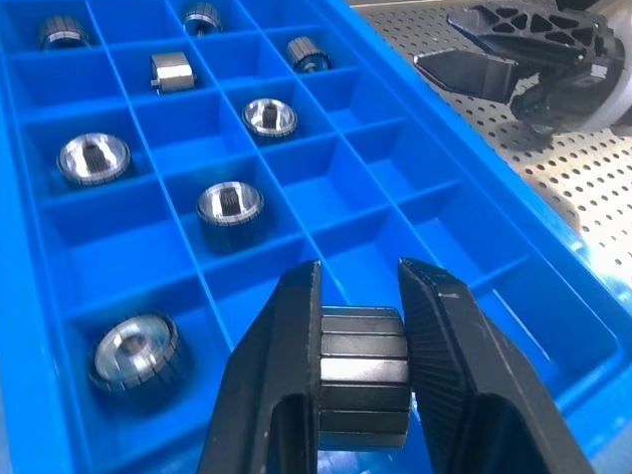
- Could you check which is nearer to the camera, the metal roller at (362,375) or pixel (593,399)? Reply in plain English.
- The metal roller at (362,375) is in front.
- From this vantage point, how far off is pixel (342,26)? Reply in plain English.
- It's about 274 mm away.
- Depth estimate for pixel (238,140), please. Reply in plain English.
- It's roughly 230 mm from the lens.
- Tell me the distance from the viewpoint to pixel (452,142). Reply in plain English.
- Pixel (452,142) sits about 220 mm away.
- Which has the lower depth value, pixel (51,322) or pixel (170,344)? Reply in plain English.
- Pixel (51,322) is closer.
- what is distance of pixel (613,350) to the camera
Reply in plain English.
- It's roughly 166 mm from the lens.
